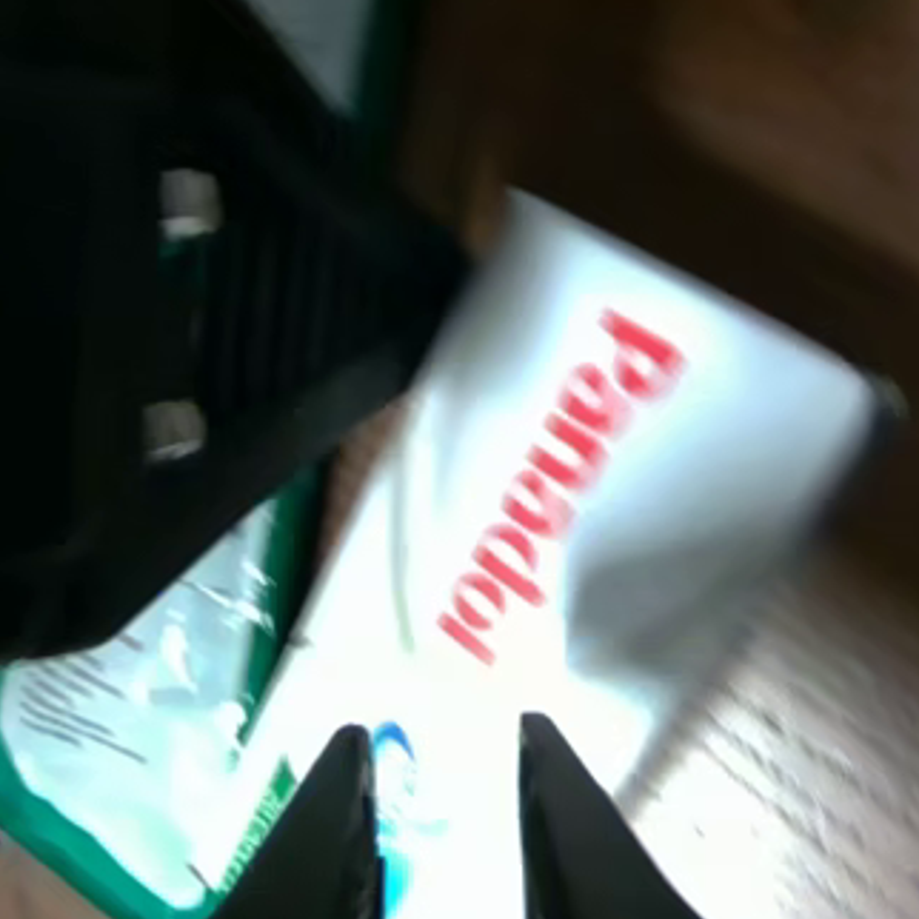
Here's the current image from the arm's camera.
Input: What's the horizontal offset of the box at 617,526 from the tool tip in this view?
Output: right 2.7 cm
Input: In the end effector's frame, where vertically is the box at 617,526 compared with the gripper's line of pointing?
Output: up 1.0 cm
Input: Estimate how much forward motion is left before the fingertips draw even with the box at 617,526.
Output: 4.0 cm
